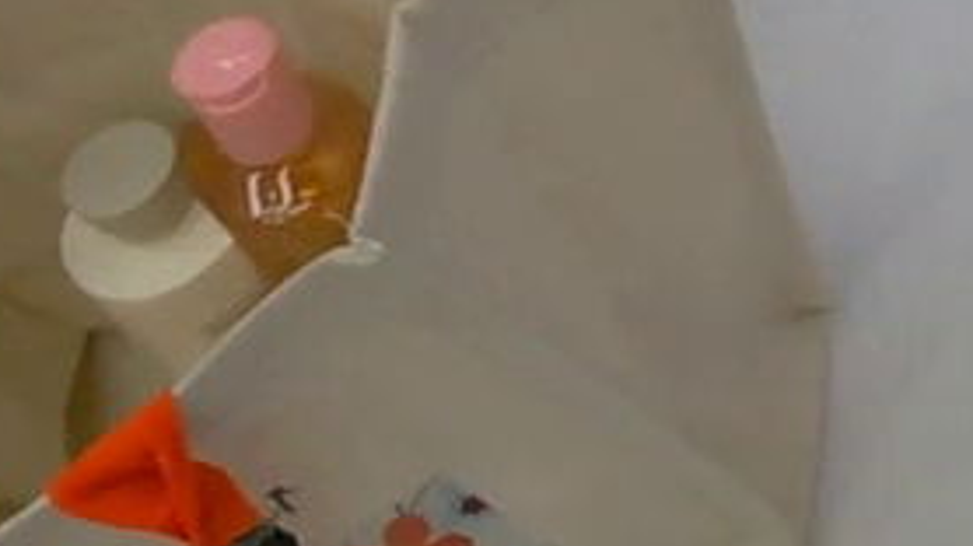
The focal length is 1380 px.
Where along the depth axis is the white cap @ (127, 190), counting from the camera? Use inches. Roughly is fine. 17 in.
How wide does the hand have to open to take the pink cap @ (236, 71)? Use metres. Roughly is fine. 0.03 m.
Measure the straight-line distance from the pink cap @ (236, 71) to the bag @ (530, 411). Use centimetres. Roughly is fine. 13 cm.
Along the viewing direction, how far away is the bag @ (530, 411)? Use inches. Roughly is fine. 14 in.
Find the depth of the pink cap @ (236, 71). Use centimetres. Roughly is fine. 38 cm.
